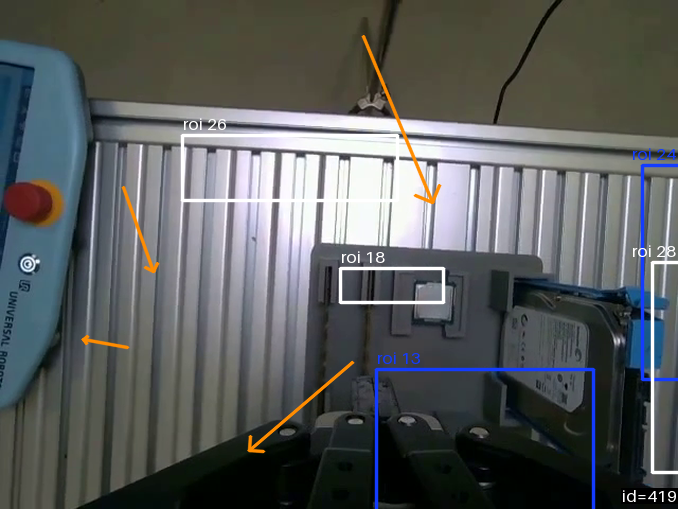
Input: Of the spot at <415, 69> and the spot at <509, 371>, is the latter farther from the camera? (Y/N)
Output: N.
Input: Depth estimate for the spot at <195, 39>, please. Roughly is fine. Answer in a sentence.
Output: The depth is 111 centimetres.
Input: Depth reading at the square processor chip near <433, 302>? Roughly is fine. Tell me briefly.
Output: Approximately 36 centimetres.
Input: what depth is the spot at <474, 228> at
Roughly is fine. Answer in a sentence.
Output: The camera is 38 centimetres from the spot at <474, 228>.
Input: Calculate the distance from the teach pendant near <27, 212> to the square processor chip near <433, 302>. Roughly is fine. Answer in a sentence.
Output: That's roughly 33 centimetres.
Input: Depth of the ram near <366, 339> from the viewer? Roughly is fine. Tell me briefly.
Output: 37 centimetres or so.
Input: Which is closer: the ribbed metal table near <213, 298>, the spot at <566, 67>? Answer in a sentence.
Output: The ribbed metal table near <213, 298> is the nearer one.
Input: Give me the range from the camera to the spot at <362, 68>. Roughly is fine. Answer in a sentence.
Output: Its depth is about 109 centimetres.
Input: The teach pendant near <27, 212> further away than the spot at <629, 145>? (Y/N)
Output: N.
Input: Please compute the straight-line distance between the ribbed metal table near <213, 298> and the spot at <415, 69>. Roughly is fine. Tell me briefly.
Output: roughly 94 centimetres
